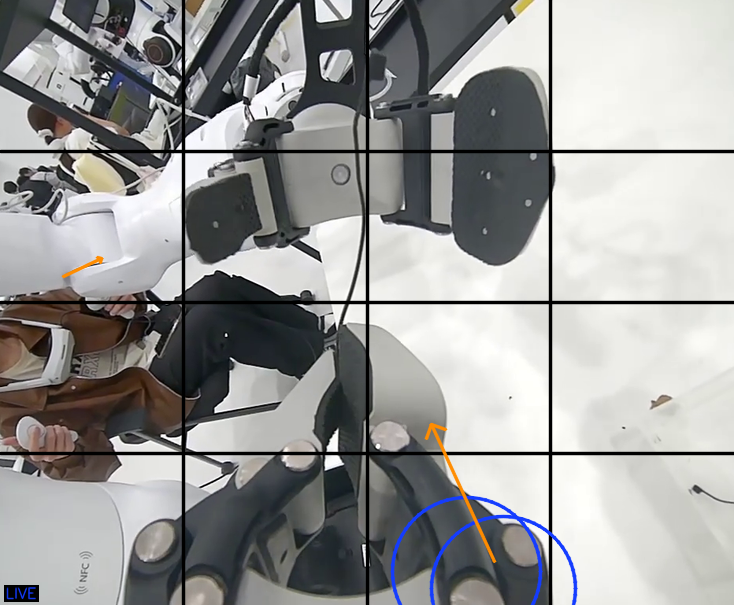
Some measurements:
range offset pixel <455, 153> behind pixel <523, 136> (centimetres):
2.3
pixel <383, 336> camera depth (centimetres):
10.9
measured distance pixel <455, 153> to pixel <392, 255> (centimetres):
29.1
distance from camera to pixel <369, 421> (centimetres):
8.6
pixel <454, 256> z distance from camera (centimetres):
37.4
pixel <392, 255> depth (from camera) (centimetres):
43.3
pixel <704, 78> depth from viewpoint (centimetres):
27.9
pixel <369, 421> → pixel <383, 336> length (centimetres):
2.9
